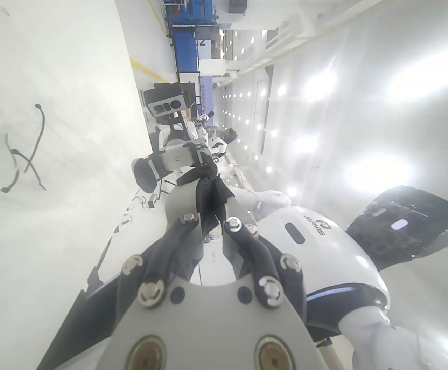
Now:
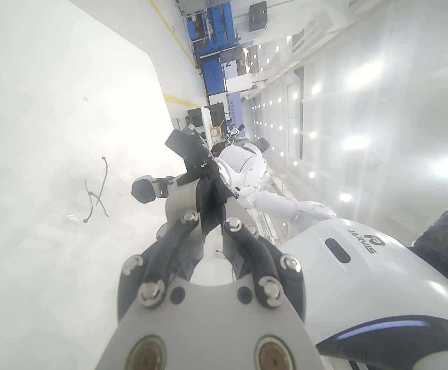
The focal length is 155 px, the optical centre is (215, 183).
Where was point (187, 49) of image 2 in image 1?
[158, 12]
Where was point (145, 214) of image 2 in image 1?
[98, 192]
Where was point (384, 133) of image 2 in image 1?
[327, 140]
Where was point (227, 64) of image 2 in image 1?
[202, 43]
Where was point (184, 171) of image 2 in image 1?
[149, 148]
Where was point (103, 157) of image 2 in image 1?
[38, 105]
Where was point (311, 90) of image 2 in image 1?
[277, 91]
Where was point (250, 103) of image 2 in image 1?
[221, 91]
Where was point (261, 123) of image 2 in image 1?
[230, 114]
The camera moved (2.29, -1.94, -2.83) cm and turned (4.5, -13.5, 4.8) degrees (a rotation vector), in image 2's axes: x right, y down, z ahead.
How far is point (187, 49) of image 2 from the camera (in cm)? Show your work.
In image 1: (158, 12)
Lens distortion: small
Without the rotation = (158, 12) rotated by (-4.5, 13.5, -4.8) degrees = (188, 49)
Shift in x = 188 - 187 = 1 px, too small to triangulate
Depth by eye ≈ 428.6 cm
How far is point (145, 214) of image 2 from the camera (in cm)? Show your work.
In image 1: (98, 192)
Lens distortion: small
Without the rotation = (98, 192) rotated by (-4.5, 13.5, -4.8) degrees = (148, 210)
Shift in y = 210 - 214 = -4 px, too small to triangulate
Depth by eye ≈ 45.0 cm
